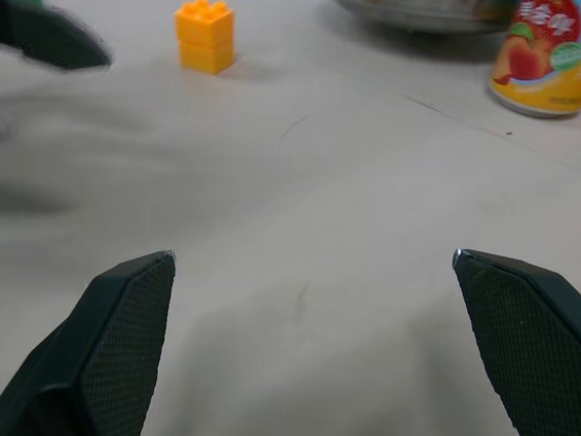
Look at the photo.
Which is nearer to us in this shot, pixel (283, 154) or pixel (503, 289)?
Answer: Pixel (503, 289)
From the viewpoint of this shot, is pixel (550, 16) under 52 centimeters away?
Answer: Yes
What's the distance from my viewpoint to pixel (107, 316)?
Answer: 6.4 centimeters
Is the distance from the camera to pixel (246, 81) greater than the distance to pixel (541, 352)?
Answer: Yes
In three-dimensional space, how far apart are pixel (107, 316) and pixel (283, 154)?
Answer: 17.5 centimeters
Camera-to-pixel (171, 64) range?
Answer: 31.6 centimeters
